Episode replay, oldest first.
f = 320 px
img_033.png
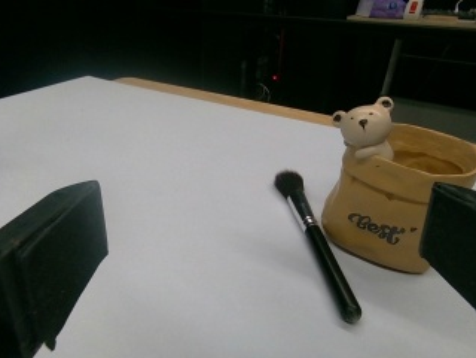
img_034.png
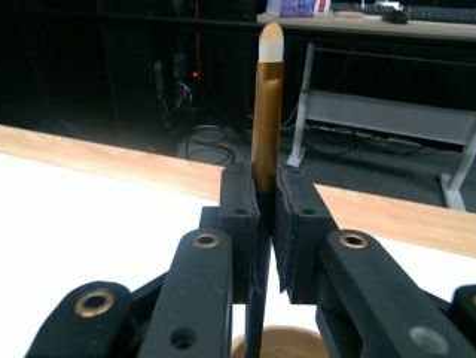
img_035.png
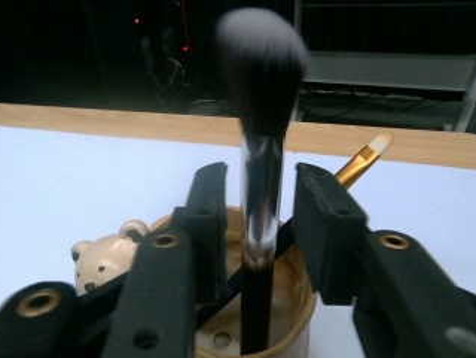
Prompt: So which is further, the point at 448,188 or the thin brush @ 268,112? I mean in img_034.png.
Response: point at 448,188

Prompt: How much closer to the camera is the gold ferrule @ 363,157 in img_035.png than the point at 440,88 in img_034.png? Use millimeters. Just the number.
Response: 1309

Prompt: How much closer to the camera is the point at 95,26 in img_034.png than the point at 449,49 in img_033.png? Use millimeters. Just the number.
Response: 296

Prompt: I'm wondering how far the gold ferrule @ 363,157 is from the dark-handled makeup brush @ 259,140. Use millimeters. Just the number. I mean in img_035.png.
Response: 44

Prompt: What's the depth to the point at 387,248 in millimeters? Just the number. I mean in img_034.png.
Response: 298

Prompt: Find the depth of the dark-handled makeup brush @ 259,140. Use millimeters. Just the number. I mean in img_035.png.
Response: 76

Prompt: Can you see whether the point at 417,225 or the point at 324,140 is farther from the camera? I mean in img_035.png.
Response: point at 324,140

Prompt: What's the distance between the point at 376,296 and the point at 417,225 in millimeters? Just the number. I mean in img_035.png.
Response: 199

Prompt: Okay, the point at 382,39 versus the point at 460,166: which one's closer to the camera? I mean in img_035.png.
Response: point at 460,166

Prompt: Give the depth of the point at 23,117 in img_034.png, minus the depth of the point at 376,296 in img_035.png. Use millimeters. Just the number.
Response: 1283

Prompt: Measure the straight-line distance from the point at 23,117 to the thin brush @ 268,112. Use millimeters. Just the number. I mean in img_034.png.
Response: 1573

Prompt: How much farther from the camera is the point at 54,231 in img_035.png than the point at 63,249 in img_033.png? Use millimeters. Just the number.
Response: 194

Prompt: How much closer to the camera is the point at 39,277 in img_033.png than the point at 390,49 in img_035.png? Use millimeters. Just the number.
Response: 1379

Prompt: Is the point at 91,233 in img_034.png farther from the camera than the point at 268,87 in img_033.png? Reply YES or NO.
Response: NO.

